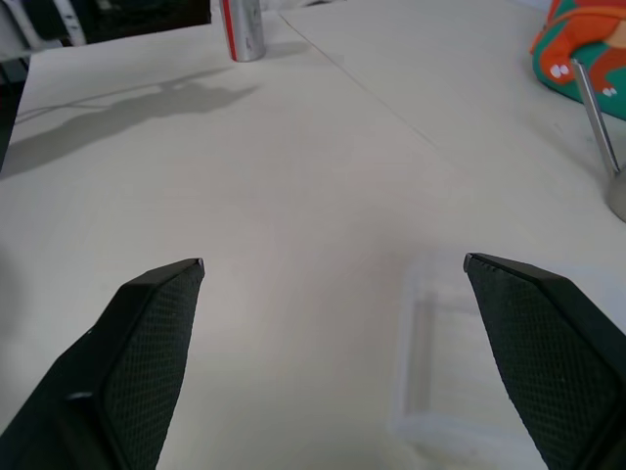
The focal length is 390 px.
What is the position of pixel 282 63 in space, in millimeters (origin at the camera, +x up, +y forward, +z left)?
(218, 504, 26)

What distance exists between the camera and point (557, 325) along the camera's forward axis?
0.066m

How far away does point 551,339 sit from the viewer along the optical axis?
0.221ft

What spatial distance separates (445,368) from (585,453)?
0.154 m

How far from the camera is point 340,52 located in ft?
1.709

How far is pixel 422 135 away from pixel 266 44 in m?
0.306

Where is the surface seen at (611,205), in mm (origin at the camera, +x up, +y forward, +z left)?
(18, 290, -240)

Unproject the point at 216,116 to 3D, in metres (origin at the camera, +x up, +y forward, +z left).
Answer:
(0.120, 0.408, 0.091)

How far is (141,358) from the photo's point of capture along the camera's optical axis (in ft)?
0.212

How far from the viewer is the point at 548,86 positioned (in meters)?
0.434

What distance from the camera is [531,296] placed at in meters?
0.074

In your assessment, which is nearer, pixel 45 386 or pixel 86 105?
pixel 45 386

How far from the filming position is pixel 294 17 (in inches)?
24.95

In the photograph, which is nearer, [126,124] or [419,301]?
[419,301]

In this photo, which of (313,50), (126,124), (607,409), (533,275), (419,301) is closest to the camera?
(607,409)

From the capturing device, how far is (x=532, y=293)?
7.3 centimetres

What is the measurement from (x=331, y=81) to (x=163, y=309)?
0.431 metres

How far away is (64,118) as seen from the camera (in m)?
0.421

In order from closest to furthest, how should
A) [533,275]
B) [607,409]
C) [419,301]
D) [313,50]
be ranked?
1. [607,409]
2. [533,275]
3. [419,301]
4. [313,50]

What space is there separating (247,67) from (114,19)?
0.212 m

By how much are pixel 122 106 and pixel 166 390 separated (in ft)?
1.429

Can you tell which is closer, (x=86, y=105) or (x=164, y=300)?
(x=164, y=300)

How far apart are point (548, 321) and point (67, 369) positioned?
0.081m
